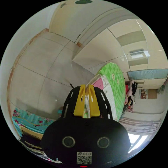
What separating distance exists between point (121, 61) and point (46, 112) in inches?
74.82

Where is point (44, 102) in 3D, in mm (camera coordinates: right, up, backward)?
(-829, -345, -791)

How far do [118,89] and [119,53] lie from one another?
61.7cm

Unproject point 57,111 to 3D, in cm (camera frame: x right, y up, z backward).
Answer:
(-62.1, -58.2, -93.6)

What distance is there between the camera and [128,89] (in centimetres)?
115.5

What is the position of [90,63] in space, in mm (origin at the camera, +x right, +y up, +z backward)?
(145, 545, -1116)

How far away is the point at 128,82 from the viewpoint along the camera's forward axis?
123.4 centimetres

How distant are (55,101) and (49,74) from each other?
0.607m

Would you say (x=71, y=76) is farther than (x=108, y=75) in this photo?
Yes

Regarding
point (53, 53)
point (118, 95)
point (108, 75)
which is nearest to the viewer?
point (108, 75)

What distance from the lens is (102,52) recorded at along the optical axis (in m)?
0.743

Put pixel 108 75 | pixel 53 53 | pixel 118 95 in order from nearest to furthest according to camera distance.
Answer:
pixel 108 75
pixel 118 95
pixel 53 53

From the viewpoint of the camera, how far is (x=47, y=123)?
1.629ft

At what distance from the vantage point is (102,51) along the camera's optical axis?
71.0cm

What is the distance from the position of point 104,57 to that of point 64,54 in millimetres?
973

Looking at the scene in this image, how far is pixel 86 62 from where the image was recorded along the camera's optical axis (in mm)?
1119

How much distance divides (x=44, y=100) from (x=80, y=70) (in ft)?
3.757

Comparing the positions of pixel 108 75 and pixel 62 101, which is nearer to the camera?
pixel 108 75

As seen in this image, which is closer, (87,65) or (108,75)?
(108,75)

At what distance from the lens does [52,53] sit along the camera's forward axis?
2.872 feet

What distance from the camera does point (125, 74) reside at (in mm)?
1057

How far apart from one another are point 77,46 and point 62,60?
0.754 metres

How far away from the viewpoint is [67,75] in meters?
1.116
